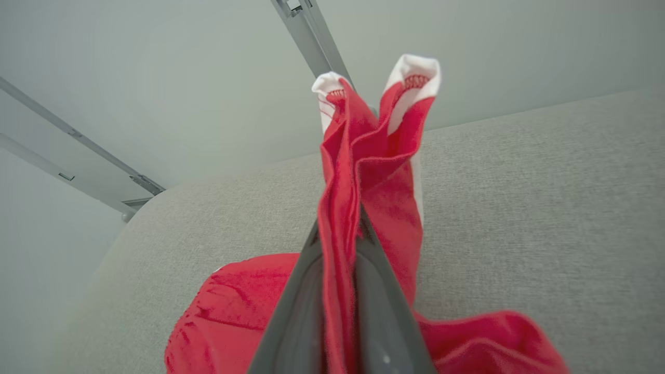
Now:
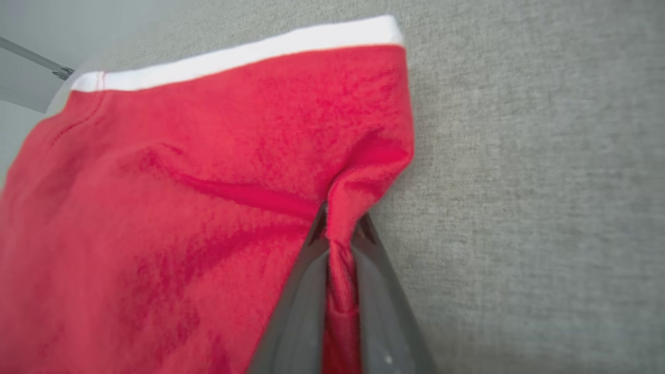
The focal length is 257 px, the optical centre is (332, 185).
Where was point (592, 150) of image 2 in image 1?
[441, 306]
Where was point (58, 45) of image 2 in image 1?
[143, 160]
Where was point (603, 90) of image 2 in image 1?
[448, 278]
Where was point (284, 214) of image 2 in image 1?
hidden
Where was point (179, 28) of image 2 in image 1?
[252, 191]
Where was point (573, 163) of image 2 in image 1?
[433, 312]
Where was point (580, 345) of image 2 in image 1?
out of view
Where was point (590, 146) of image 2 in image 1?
[440, 304]
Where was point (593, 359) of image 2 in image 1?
out of view
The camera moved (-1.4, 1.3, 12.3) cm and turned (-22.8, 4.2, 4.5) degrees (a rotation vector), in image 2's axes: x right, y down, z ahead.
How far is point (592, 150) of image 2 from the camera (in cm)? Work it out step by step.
Match in image 1: (441, 306)
Lens distortion: too large to triangulate
Depth by eye ≈ 7.5 cm
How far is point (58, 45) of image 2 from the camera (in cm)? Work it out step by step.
Match in image 1: (143, 160)
Lens distortion: too large to triangulate
Depth by eye ≈ 73.6 cm
